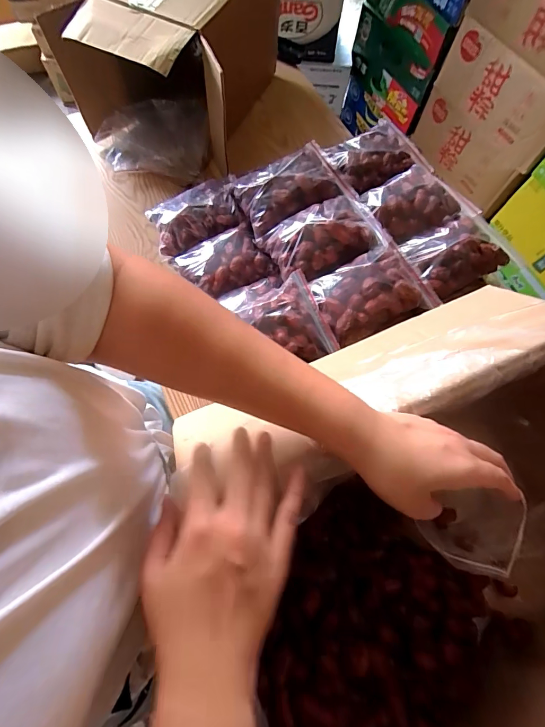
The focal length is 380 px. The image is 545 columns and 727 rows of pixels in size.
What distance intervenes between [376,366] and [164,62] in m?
0.535

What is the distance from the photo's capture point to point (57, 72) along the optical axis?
5.158 ft

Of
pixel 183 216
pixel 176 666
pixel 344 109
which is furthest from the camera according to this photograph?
pixel 344 109

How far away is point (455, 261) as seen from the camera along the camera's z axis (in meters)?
0.541

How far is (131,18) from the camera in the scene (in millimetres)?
538

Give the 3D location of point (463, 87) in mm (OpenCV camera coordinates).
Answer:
(562, -819, 1040)

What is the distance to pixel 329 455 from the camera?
0.333 m

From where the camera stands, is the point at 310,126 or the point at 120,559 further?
the point at 310,126

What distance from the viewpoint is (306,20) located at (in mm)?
1181

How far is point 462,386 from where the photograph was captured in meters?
0.358

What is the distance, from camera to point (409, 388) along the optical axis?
357mm

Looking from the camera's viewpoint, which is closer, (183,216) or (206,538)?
(206,538)

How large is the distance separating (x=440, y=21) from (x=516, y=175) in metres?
0.520

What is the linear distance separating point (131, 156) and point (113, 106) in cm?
10.2

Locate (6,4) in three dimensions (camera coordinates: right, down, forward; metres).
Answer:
(-1.142, -1.544, 1.393)

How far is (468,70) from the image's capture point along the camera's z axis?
100.6 cm

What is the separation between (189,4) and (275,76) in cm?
27.1

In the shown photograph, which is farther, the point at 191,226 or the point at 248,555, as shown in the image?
the point at 191,226

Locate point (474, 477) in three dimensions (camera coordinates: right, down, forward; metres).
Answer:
(0.148, 0.080, 0.300)

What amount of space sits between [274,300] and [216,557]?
0.320 metres

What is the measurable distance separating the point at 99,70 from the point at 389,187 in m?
0.598

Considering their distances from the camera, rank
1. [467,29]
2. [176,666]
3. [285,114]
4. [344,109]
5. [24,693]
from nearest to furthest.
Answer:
[24,693], [176,666], [285,114], [467,29], [344,109]

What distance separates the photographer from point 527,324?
38.6 cm
